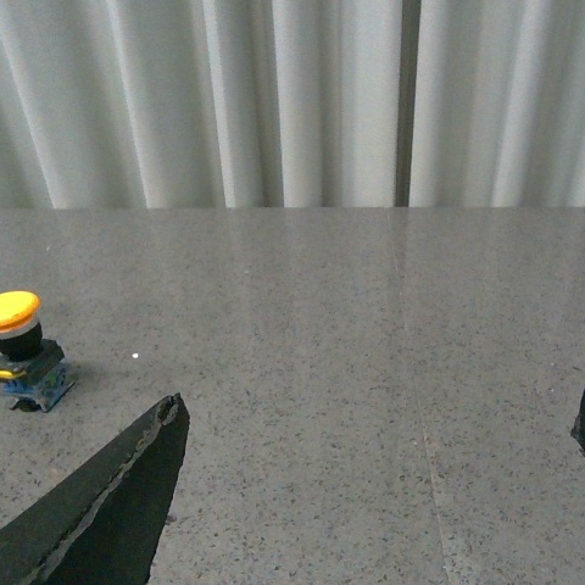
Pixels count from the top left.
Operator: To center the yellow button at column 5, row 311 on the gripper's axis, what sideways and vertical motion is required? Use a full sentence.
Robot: To line the gripper up with the yellow button at column 5, row 311 in its own frame, it should move 21.1 cm left and 8.8 cm down.
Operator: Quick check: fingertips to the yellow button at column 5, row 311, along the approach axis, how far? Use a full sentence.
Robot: Moving straight along its axis, the tool tip reaches the level of the yellow button at column 5, row 311 after 18.0 cm.
